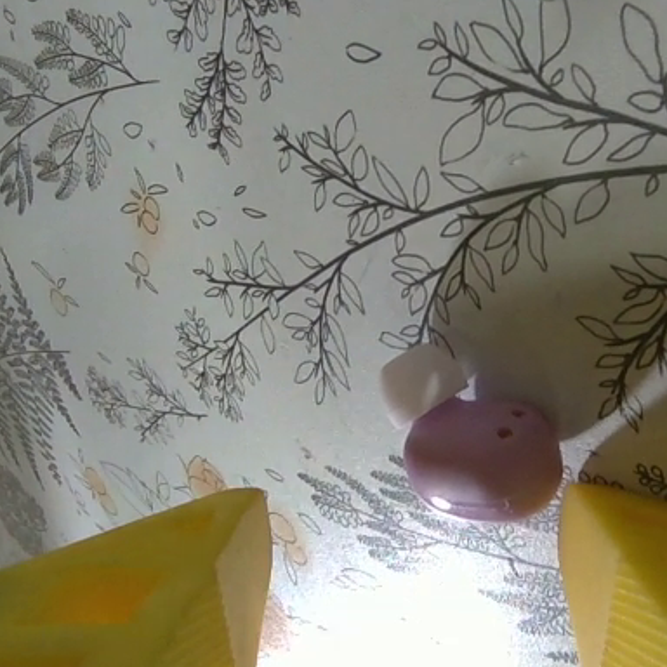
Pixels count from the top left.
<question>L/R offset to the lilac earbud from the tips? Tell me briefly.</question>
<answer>Relative to the jaws, the side-to-side position of the lilac earbud is 0.8 cm right.</answer>
